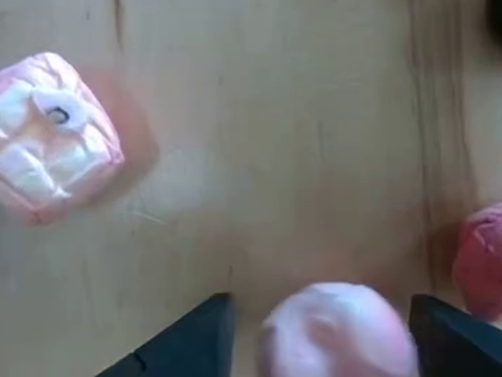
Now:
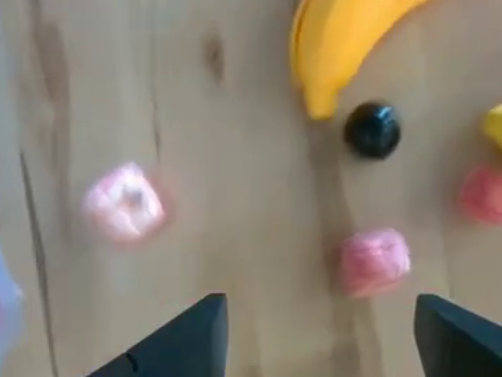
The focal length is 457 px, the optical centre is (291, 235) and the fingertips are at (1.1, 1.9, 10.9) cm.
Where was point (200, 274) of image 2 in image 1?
[194, 270]
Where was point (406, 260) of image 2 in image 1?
out of view
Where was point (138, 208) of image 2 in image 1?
[63, 143]
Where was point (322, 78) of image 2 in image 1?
out of view
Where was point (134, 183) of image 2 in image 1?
[54, 90]
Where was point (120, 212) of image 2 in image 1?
[20, 150]
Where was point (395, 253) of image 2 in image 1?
out of view
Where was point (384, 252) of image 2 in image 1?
out of view
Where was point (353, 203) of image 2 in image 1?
[482, 143]
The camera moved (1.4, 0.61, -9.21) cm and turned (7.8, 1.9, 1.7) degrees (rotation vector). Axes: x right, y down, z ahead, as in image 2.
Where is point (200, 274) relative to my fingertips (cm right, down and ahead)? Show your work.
In image 1: (194, 270)
Lens distortion: small
With the camera's turn undone = (194, 270) rotated by (-7.8, -1.9, -1.7) degrees = (178, 337)
Shift in y = 337 - 274 = 63 px
Pixels from centre = 337 - 235 = 102 px
Depth = (focal length * move down - pixels from centre * move ahead) / shift = (457 * 0.61 - 102 * (-9.21)) / 63 = (278.77 - (-939.42)) / 63 = 1218.19 / 63 = 19.3 cm
Right of the camera = (x - centre x) * depth / focal length = (200 - 291) * 19.3 / 457 = -3.8 cm
Down from the camera = (y - centre y) * depth / focal length = (274 - 235) * 19.3 / 457 = 1.6 cm
From the fingertips = (right, down, depth) - fingertips = (-3.8, 1.6, 19.3) - (1.1, 1.9, 10.9) = (-4.9, -0.3, 8.4) cm
Between the fingers? no
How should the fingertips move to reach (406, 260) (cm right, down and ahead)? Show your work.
In image 1: out of view, so can't triangulate
Depth by eye: about 18.3 cm
Right of the camera = (x - centre x) * depth / focal length = (406 - 291) * 18.3 / 457 = 4.6 cm
Down from the camera = (y - centre y) * depth / focal length = (260 - 235) * 18.3 / 457 = 1.0 cm
From the fingertips = (right, down, depth) - fingertips = (4.6, 1.0, 18.3) - (1.1, 1.9, 10.9) = (3.5, -0.9, 7.4) cm
Between the fingers? no
